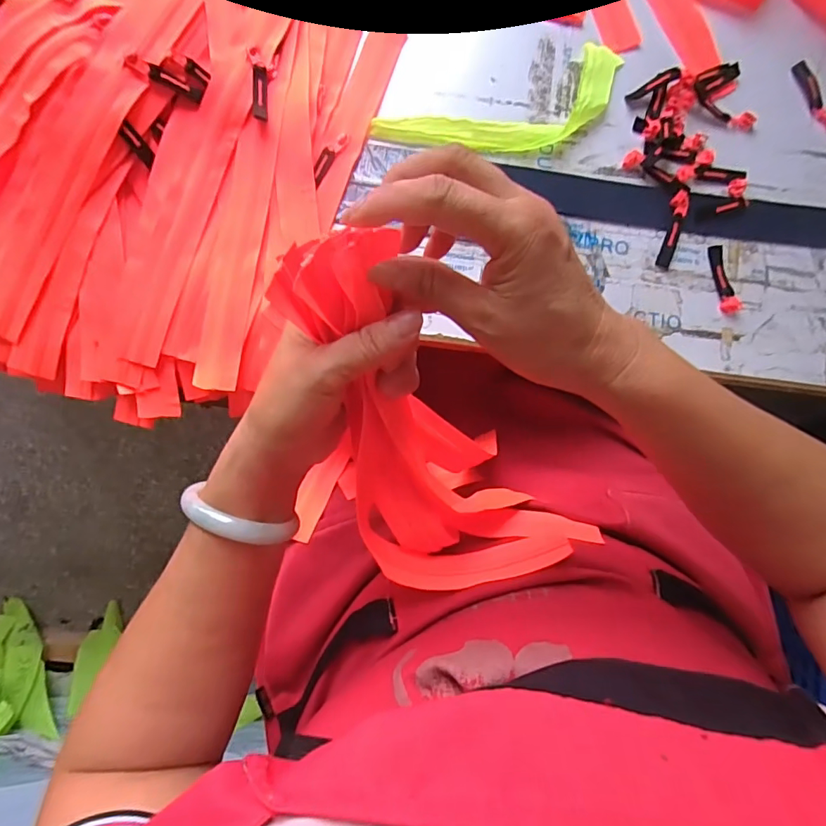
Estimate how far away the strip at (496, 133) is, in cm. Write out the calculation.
Endpoints: (381, 141), (620, 57)
Real size ≈ 22.2 cm
Apparent size = √((620 − 381)² + (141 − 57)²) = 253 px
Focal length ≈ 480 px
Distance from the camera = focal length × real size / apparent size = 480 × 22.2 / 253 = 42.1 cm
